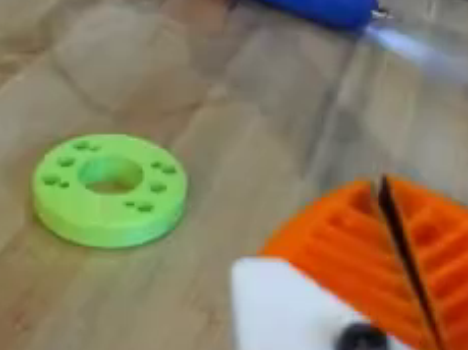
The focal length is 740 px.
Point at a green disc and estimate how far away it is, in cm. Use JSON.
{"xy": [110, 184], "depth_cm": 44.8}
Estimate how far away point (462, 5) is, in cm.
73.8
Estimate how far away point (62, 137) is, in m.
0.488
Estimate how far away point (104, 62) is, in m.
0.576
